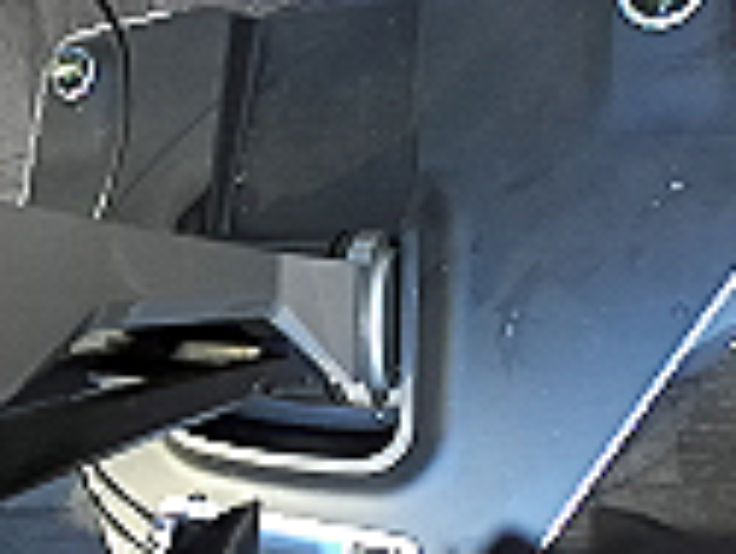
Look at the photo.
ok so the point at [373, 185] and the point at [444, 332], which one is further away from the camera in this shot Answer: the point at [373, 185]
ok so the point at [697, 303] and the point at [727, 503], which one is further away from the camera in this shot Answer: the point at [727, 503]
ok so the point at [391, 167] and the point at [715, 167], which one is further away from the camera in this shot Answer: the point at [391, 167]
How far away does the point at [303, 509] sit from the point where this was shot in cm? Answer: 39.6 cm
